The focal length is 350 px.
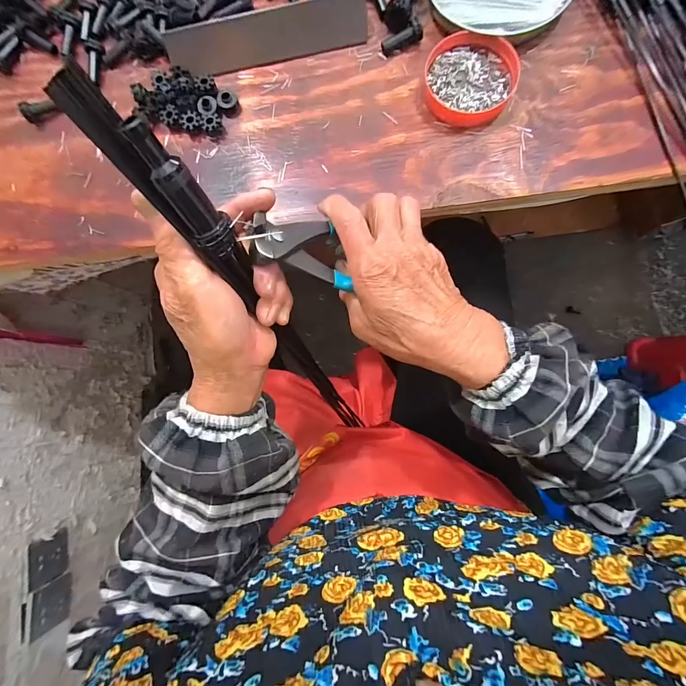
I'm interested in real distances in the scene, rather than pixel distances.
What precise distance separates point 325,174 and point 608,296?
1.097m

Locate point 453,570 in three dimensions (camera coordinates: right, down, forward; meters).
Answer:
(0.064, 0.132, 0.203)

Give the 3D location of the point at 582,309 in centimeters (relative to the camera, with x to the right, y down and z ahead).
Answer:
(73.3, -10.3, 107.0)

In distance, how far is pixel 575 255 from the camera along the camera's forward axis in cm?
107.5

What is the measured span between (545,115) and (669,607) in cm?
36.5

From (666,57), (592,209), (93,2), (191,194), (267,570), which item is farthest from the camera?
(592,209)

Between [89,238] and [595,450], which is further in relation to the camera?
[89,238]

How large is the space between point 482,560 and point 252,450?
0.157 meters

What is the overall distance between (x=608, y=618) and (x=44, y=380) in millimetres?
961

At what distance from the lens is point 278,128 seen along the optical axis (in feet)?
1.095

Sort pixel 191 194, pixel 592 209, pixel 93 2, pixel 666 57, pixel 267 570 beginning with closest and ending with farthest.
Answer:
pixel 191 194 → pixel 267 570 → pixel 666 57 → pixel 93 2 → pixel 592 209

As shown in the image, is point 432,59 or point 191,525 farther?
point 432,59

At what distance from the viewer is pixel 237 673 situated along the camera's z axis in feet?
0.556

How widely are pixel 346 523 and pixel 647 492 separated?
0.206m

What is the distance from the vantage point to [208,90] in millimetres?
334

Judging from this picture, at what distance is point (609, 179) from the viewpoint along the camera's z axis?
11.90 inches

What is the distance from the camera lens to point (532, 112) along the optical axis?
1.033 ft

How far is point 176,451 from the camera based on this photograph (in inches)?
8.64

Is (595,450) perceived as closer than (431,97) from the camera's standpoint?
Yes

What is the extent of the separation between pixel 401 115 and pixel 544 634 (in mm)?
387

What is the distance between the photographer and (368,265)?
229 mm

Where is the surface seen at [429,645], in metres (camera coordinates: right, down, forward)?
(0.042, 0.147, 0.170)

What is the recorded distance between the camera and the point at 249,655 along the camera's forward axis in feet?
0.578
